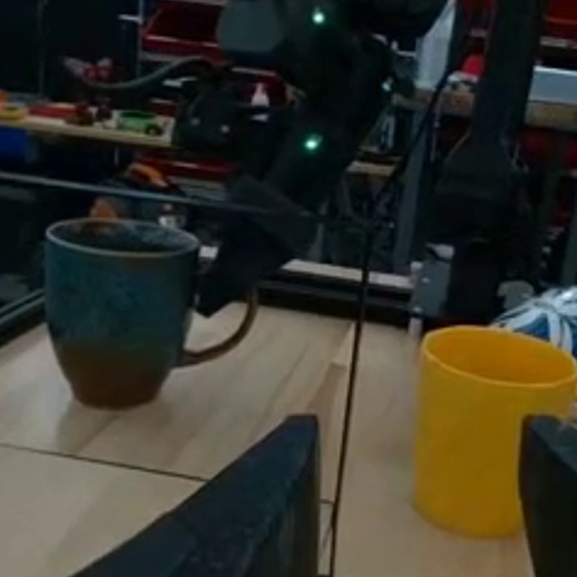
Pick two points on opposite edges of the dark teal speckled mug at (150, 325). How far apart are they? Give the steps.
Physical size ≈ 11.8 cm
Opposite edges: (150, 223), (150, 397)
Size in pixels = 397 - 223 = 174 px
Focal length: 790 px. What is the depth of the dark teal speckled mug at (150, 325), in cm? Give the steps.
Depth = focal length × physical size / size in pixels = 790 × 11.8 / 174 = 53.6 cm
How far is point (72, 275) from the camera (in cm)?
48.4
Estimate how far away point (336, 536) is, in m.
0.408
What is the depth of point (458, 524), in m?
0.439
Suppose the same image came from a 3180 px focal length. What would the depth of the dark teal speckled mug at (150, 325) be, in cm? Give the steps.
Depth = focal length × physical size / size in pixels = 3180 × 11.8 / 174 = 215.7 cm
